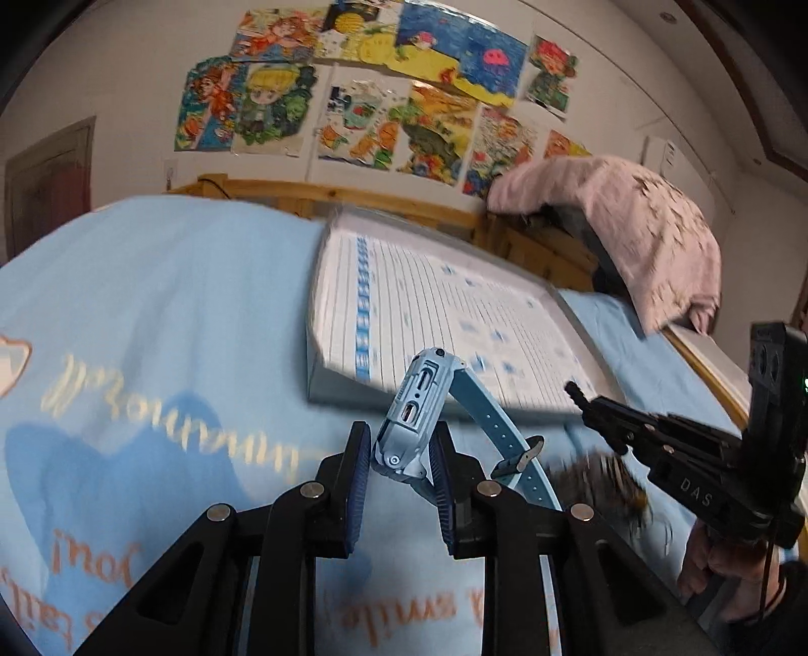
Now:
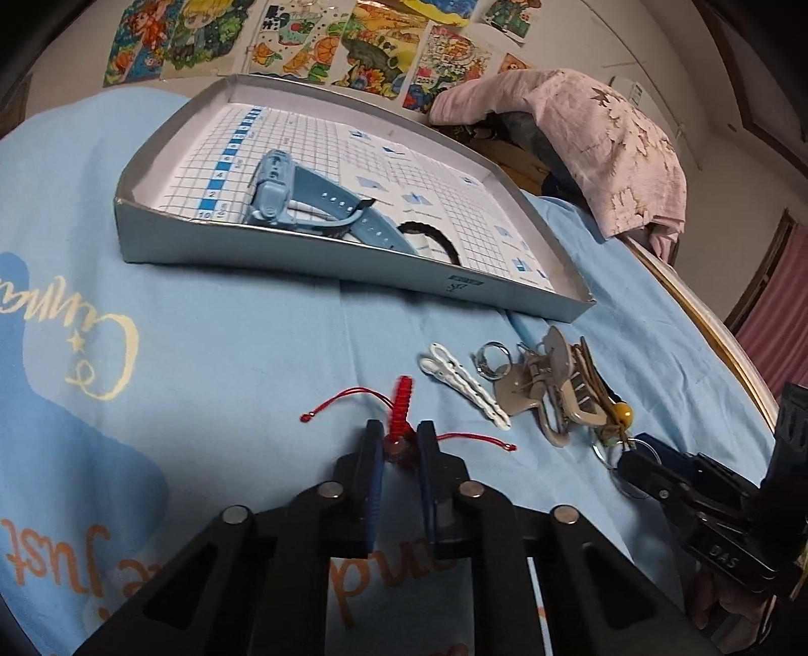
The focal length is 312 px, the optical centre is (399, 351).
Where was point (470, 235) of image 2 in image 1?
[539, 364]
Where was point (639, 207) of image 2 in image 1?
[676, 297]
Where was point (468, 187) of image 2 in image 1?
[531, 311]
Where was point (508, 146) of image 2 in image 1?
[560, 234]
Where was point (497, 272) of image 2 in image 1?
[557, 392]
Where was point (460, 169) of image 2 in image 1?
[523, 291]
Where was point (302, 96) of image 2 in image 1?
[397, 230]
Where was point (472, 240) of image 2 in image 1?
[541, 369]
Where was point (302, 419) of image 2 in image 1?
hidden
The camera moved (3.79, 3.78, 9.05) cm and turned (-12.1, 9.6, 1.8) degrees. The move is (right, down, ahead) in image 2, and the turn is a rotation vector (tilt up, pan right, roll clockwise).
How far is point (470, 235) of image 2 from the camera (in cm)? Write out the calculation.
Same point in image 1: (539, 364)
Lens distortion: too large to triangulate
Estimated depth: about 24.6 cm
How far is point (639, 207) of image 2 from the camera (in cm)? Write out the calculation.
Same point in image 1: (676, 297)
Lens distortion: too large to triangulate
Estimated depth: about 38.4 cm
